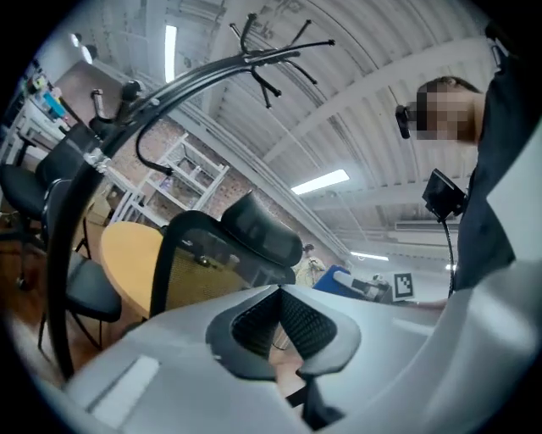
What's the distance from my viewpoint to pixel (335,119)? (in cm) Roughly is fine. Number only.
139
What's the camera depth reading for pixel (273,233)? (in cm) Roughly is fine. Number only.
45
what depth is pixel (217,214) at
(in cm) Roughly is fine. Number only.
258
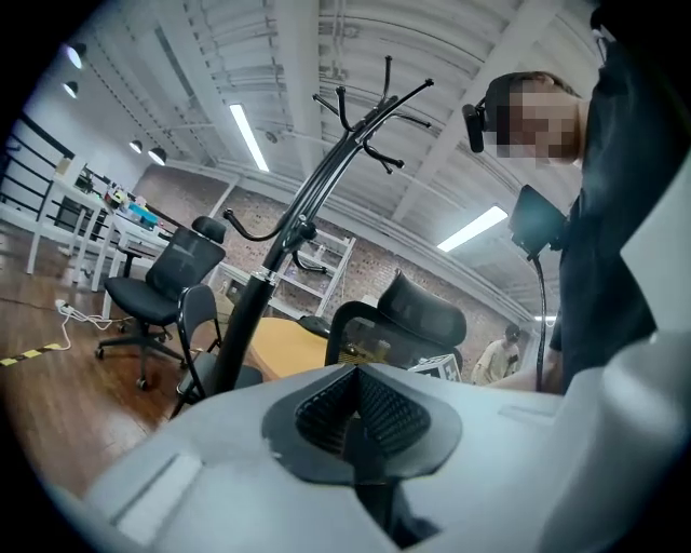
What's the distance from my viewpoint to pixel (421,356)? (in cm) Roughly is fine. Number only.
46
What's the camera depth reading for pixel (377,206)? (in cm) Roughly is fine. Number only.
294
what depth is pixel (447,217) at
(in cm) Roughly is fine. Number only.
227
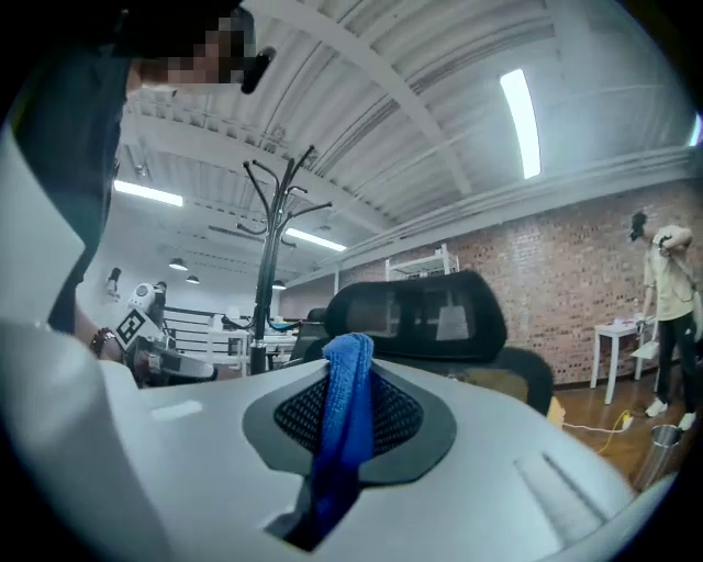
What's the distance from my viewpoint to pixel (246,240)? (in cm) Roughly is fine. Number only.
366
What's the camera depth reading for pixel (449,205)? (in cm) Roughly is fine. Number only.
214
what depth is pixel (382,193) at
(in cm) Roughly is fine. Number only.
251
